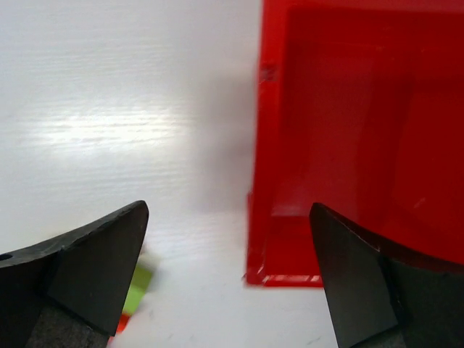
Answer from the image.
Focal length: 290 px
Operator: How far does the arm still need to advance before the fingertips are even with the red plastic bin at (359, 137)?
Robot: Approximately 0.068 metres
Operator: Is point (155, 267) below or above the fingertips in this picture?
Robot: Below
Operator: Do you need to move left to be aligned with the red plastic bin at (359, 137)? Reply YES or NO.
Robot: NO
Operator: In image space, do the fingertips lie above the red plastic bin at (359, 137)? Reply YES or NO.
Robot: NO
